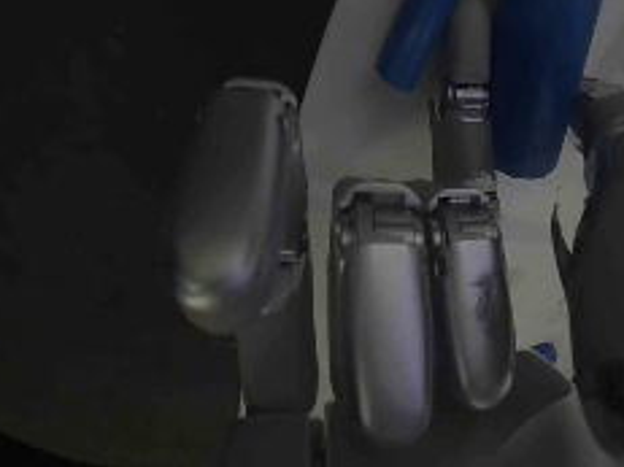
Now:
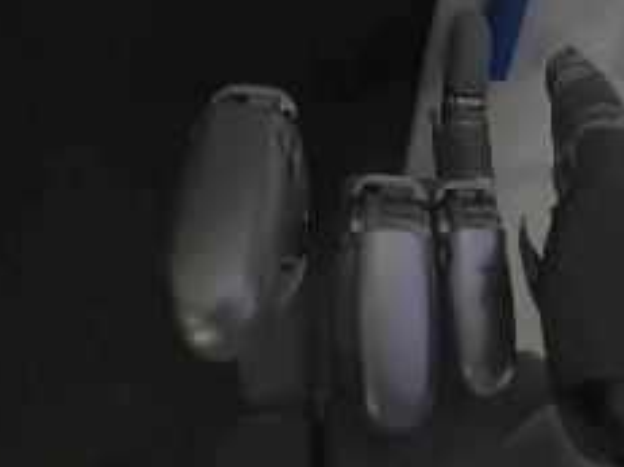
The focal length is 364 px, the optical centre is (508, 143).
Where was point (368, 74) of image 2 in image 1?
[257, 34]
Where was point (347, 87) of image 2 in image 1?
[231, 42]
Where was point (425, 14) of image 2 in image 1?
out of view
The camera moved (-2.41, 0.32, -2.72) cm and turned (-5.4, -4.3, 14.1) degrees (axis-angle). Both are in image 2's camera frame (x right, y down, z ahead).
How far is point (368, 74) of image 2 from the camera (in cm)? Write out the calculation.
In image 1: (257, 34)
Lens distortion: too large to triangulate
Depth ≈ 12.3 cm
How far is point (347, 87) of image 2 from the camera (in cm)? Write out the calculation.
In image 1: (231, 42)
Lens distortion: too large to triangulate
Depth ≈ 12.1 cm
